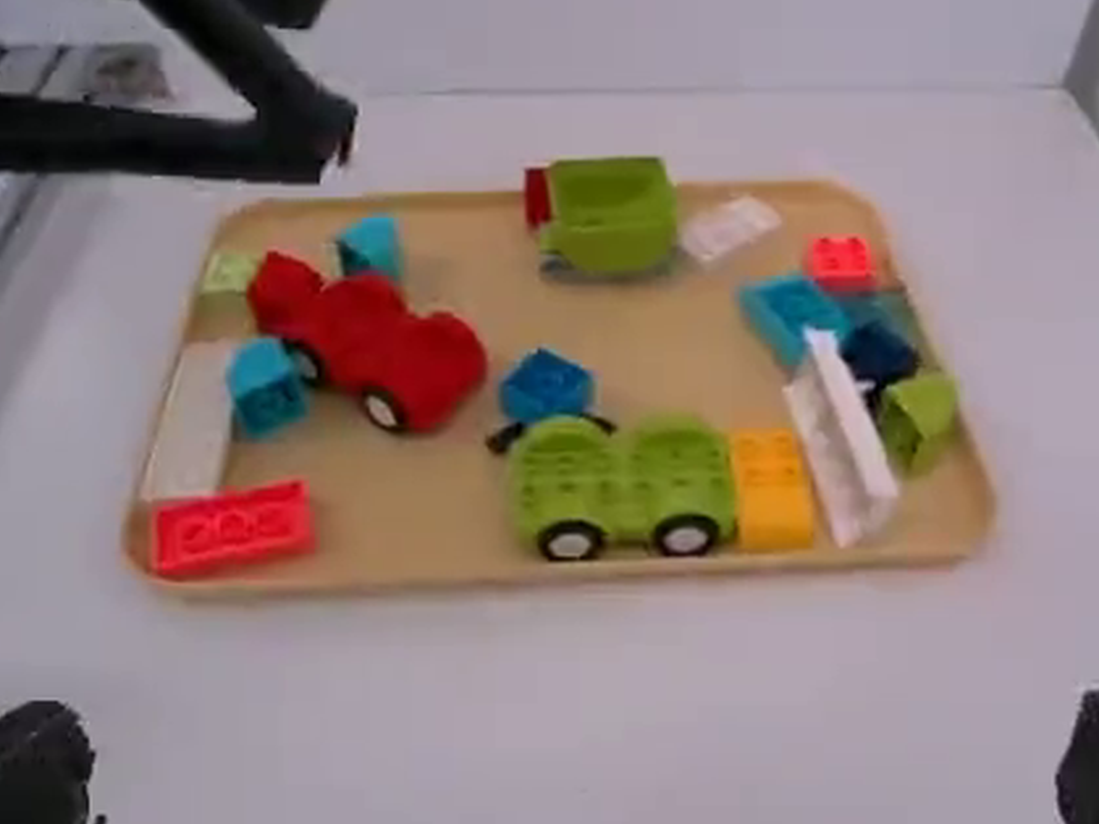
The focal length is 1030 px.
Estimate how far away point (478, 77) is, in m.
0.71
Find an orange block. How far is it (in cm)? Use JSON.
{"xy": [775, 492], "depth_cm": 44.2}
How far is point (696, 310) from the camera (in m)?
0.55
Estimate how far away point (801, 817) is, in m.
0.36
